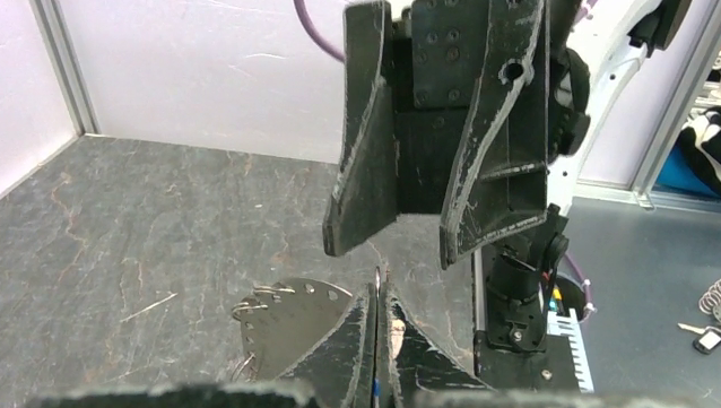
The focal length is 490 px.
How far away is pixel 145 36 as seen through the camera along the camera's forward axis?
84.1 cm

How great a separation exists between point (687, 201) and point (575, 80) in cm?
64.0

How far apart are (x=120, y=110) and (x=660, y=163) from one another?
96.1 cm

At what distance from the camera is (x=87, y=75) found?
2.948 feet

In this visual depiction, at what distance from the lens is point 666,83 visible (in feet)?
2.442

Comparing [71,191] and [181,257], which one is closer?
[181,257]

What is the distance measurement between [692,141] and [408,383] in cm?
90.0

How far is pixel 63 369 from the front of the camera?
0.518m

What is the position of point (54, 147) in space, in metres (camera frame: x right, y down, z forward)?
(-0.528, -0.097, 0.873)

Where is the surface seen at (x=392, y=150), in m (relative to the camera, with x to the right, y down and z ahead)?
(0.015, -0.024, 0.221)

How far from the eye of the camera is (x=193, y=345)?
0.548 m

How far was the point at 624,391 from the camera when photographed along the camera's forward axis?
0.512 m

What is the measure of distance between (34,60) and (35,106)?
2.91 inches

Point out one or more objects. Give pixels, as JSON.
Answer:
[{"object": "keyring", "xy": [294, 315]}]

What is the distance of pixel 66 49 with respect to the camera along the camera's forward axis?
2.841 ft

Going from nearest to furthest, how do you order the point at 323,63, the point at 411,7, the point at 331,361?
the point at 331,361, the point at 411,7, the point at 323,63

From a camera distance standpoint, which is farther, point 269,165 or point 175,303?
point 269,165

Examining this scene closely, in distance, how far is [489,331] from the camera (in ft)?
1.865
